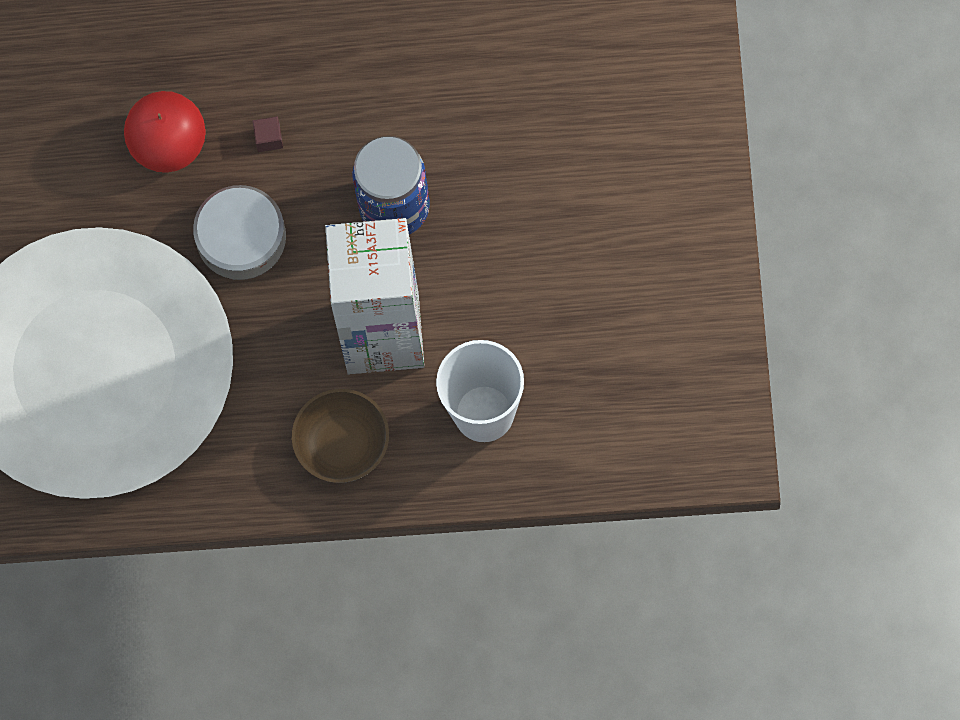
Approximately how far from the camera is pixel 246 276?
11.683ft

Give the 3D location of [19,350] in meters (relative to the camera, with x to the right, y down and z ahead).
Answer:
(-0.432, -0.009, 3.556)

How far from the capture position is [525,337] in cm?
354.6

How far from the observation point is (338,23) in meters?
3.65

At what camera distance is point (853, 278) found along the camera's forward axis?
448.8 centimetres

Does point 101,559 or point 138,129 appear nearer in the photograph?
point 138,129

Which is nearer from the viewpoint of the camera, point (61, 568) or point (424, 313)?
point (424, 313)

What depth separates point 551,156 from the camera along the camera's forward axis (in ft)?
11.81

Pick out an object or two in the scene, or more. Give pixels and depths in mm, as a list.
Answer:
- bowl (340, 435): 3520 mm
- jar (391, 182): 3480 mm

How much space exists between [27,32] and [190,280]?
31.0 cm

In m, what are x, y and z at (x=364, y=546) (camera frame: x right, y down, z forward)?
(-0.134, 0.217, 4.412)

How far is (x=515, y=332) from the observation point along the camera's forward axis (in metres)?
3.55

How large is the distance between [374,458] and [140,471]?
0.22m

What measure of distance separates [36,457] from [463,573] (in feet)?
3.21

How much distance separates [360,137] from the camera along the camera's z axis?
361.2 centimetres

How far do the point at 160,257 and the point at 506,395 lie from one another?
1.156ft

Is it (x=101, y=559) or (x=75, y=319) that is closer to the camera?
(x=75, y=319)

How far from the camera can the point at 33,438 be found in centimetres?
352.6
